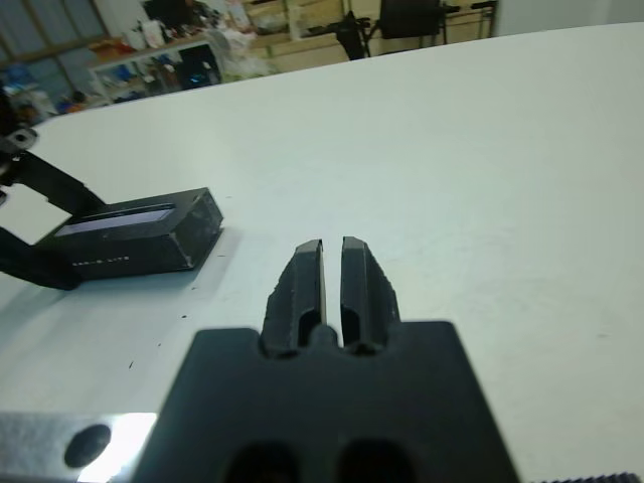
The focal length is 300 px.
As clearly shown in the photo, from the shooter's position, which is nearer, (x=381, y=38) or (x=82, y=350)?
(x=82, y=350)

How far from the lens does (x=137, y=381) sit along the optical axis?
0.129m

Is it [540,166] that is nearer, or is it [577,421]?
[577,421]

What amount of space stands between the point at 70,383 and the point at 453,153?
275mm

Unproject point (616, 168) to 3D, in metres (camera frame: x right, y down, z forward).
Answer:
(0.179, -0.057, 0.185)

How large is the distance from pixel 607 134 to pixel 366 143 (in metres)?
0.184

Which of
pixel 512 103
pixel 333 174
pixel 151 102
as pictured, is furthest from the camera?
pixel 151 102

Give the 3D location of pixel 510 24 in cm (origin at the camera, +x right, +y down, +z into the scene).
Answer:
(121.1, -159.1, 198.9)

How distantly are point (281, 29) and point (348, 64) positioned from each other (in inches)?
93.30

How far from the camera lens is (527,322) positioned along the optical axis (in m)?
0.120

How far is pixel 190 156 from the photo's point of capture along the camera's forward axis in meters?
0.336

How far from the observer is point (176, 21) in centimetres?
290.8

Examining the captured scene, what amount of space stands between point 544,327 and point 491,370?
0.100 ft

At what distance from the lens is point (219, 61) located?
2.230 metres

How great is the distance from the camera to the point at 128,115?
22.27 inches

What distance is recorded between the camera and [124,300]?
170 mm

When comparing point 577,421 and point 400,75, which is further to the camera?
point 400,75

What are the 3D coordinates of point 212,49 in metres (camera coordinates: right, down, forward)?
(-0.898, -1.564, 2.224)

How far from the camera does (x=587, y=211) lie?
161 millimetres

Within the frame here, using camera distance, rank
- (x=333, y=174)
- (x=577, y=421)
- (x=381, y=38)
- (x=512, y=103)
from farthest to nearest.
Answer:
(x=381, y=38) → (x=512, y=103) → (x=333, y=174) → (x=577, y=421)

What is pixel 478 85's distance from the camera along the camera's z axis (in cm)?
34.4

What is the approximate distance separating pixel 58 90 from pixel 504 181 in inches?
202.22

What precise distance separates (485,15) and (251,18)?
5.772ft
